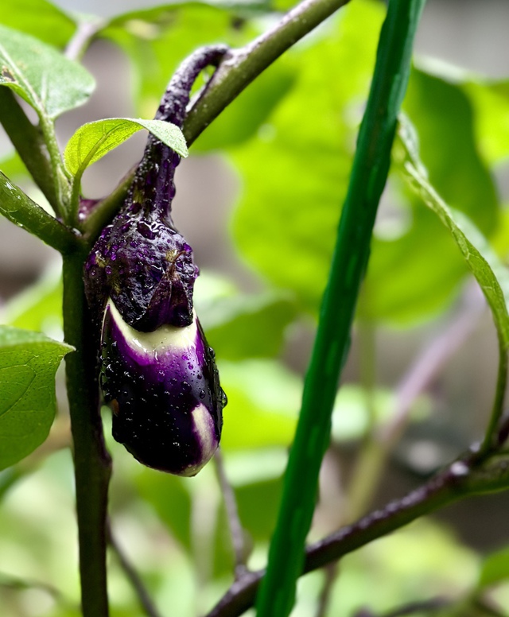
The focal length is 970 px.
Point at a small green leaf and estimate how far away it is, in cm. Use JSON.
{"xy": [113, 137], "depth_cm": 24.8}
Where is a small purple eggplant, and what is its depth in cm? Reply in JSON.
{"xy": [154, 312], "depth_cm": 23.7}
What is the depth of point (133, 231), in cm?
24.3
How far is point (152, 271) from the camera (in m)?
0.241
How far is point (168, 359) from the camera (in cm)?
23.7
